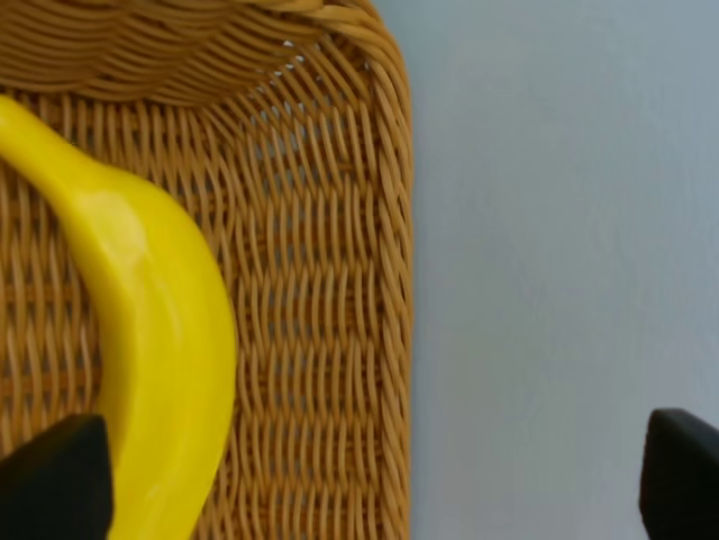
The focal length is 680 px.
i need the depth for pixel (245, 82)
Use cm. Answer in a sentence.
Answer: The camera sees pixel (245, 82) at a depth of 21.2cm.
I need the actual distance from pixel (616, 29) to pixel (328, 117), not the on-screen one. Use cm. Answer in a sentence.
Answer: The distance separating pixel (616, 29) and pixel (328, 117) is roughly 9.8cm.
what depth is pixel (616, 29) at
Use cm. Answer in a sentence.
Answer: By my estimate, pixel (616, 29) is 22.5cm from the camera.
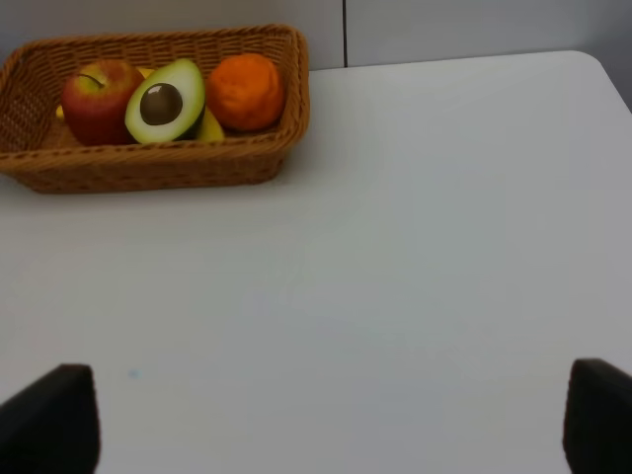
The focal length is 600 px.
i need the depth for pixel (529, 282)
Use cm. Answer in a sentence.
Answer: The camera sees pixel (529, 282) at a depth of 47.3cm.
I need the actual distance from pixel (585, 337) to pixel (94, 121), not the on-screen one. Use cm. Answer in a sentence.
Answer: The distance separating pixel (585, 337) and pixel (94, 121) is roughly 43.6cm.
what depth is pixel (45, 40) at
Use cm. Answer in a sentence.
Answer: By my estimate, pixel (45, 40) is 62.8cm from the camera.
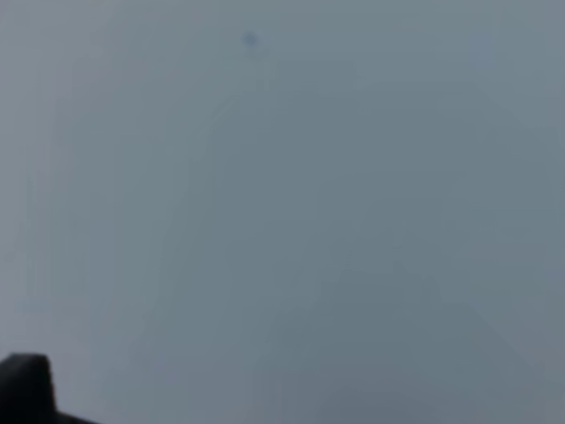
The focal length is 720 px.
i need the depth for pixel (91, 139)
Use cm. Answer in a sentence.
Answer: The camera sees pixel (91, 139) at a depth of 38.0cm.
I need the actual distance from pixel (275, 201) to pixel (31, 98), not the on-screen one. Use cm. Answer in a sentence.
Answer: The distance separating pixel (275, 201) and pixel (31, 98) is roughly 13.9cm.
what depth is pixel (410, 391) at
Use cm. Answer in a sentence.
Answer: By my estimate, pixel (410, 391) is 34.5cm from the camera.
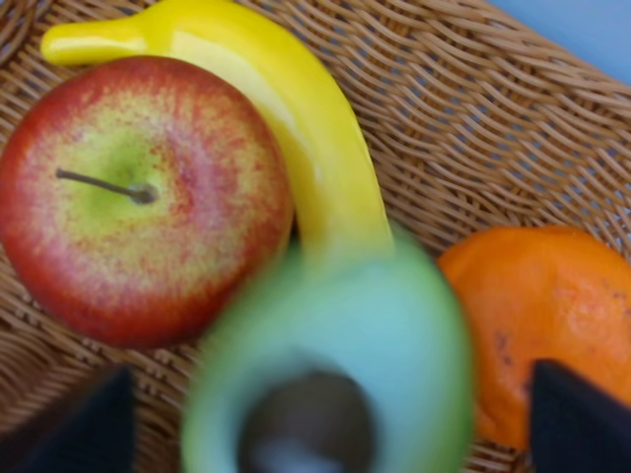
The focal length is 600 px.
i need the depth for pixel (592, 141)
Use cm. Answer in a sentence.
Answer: The camera sees pixel (592, 141) at a depth of 20.4cm.
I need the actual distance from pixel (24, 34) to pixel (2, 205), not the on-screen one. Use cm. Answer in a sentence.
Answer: The distance separating pixel (24, 34) and pixel (2, 205) is roughly 10.8cm.
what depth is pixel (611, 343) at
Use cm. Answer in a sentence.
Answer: By my estimate, pixel (611, 343) is 16.6cm from the camera.
